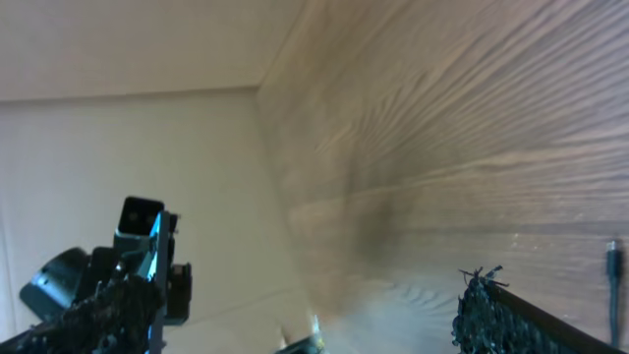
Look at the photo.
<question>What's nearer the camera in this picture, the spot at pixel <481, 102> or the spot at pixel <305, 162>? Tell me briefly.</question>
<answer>the spot at pixel <481, 102></answer>
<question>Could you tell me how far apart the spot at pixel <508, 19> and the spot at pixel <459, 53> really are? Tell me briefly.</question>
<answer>approx 5.7 centimeters</answer>
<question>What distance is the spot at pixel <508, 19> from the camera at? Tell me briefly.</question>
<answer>The spot at pixel <508, 19> sits about 28.5 centimeters away.</answer>
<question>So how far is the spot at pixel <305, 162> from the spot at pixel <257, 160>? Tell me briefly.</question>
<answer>Somewhere around 28.2 centimeters.</answer>
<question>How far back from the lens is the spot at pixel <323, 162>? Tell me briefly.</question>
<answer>About 67.7 centimeters.</answer>
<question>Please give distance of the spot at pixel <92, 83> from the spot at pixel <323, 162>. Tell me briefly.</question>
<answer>Around 62.4 centimeters.</answer>
